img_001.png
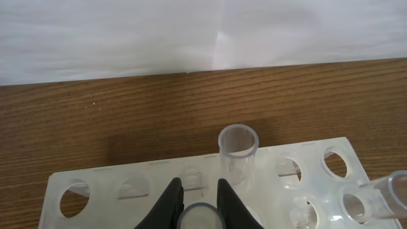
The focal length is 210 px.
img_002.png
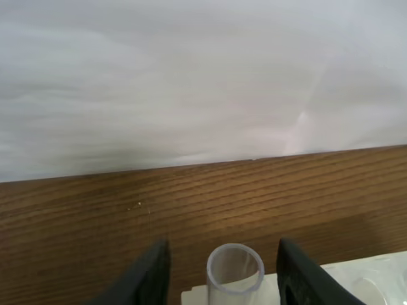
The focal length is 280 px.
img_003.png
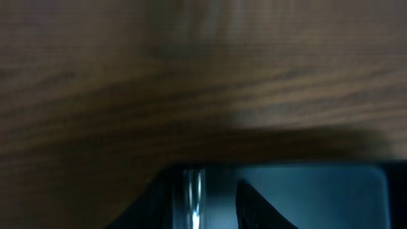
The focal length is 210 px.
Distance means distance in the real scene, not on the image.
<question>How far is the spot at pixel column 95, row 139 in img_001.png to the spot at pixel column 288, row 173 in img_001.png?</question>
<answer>Taking depth into account, the spot at pixel column 95, row 139 in img_001.png and the spot at pixel column 288, row 173 in img_001.png are 19.6 cm apart.</answer>
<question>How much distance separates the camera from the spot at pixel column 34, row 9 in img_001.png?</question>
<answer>In camera coordinates, the spot at pixel column 34, row 9 in img_001.png has a depth of 18.5 cm.</answer>
